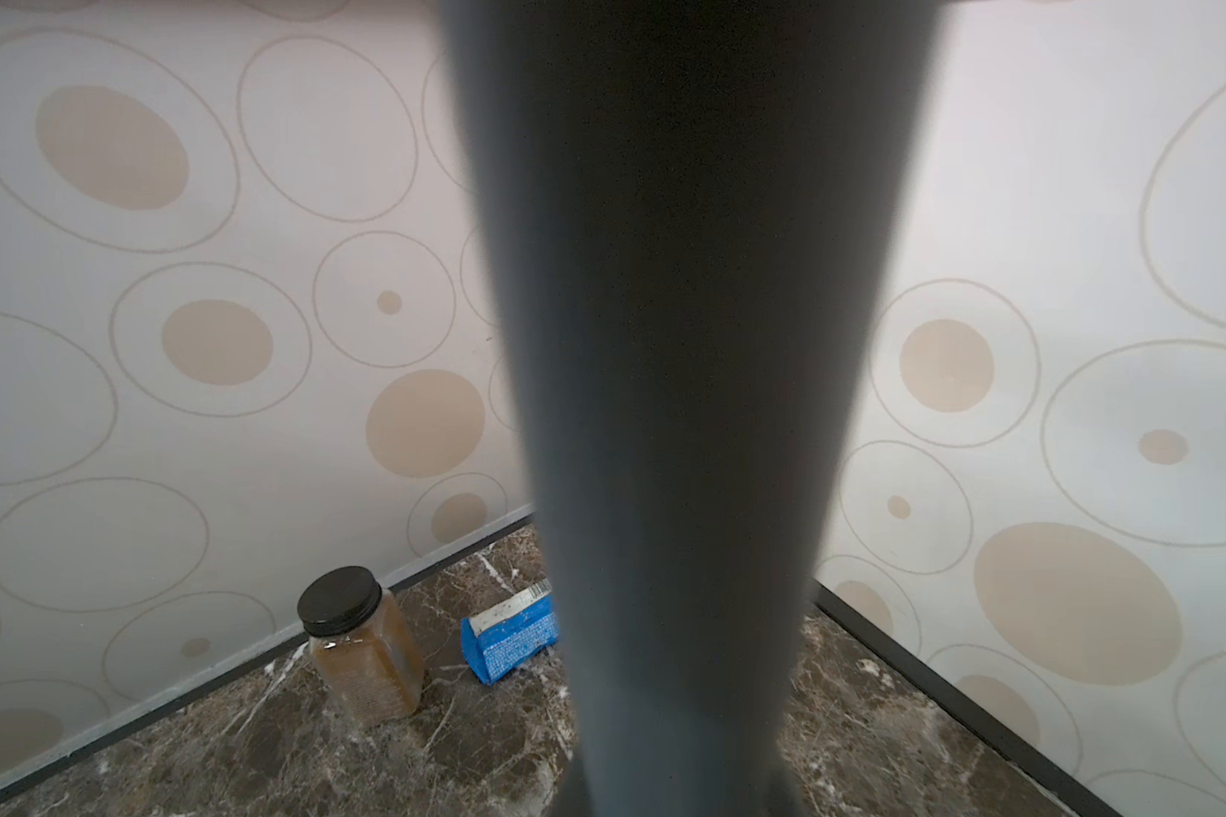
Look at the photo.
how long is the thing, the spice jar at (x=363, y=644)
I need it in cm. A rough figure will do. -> 11
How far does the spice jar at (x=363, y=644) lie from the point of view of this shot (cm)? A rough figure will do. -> 31
